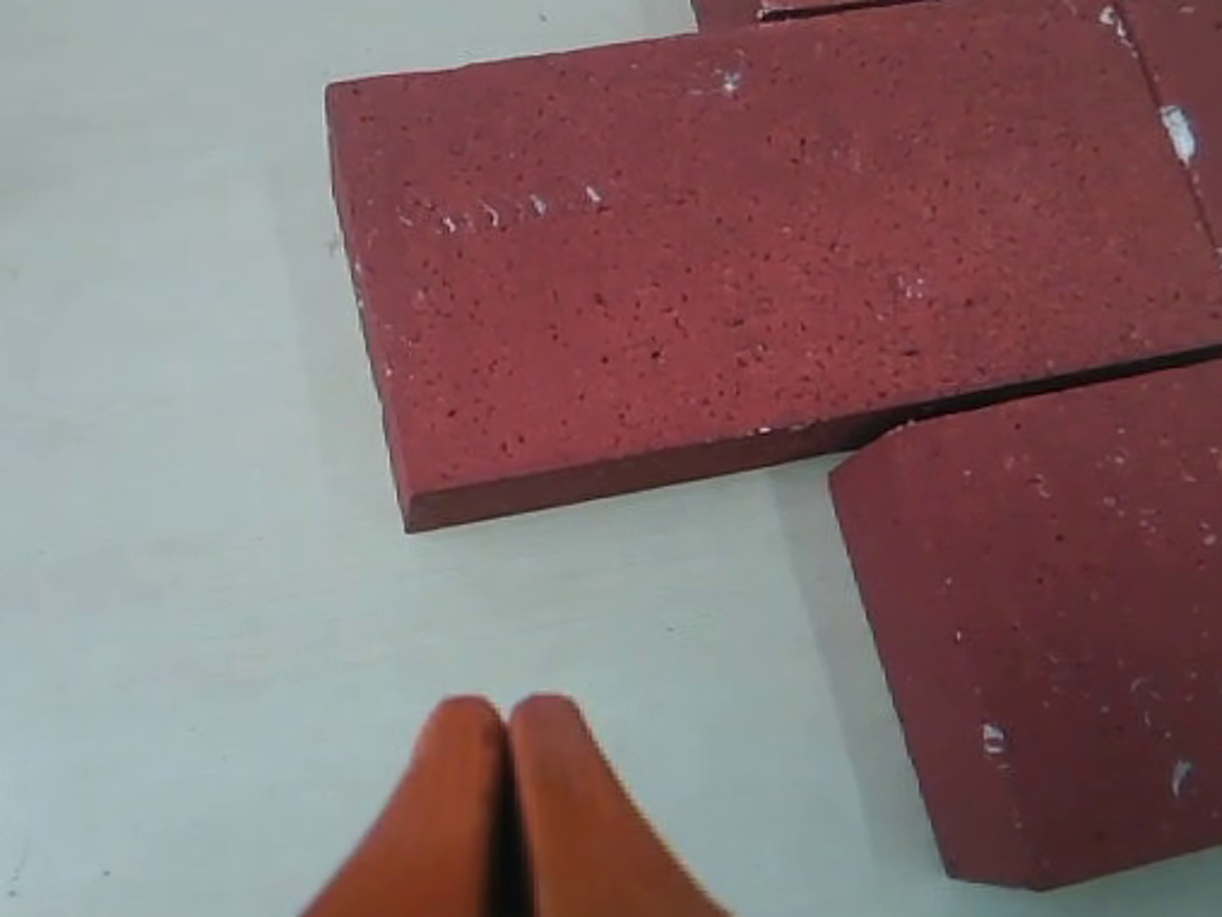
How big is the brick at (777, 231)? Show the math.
Physical size ~ 23.5 cm
Opposite edges: (362, 310), (1173, 156)
Apparent size = sqrt((1173 - 362)**2 + (310 - 156)**2) = 825 px
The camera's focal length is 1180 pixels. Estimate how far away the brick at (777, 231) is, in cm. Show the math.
Depth = focal length * physical size / apparent size = 1180 * 23.5 / 825 = 33.6 cm
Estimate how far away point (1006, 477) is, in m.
0.310
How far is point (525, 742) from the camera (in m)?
0.103
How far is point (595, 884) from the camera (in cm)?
8.1
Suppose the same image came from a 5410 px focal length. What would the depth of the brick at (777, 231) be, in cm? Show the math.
Depth = focal length * physical size / apparent size = 5410 * 23.5 / 825 = 154.1 cm
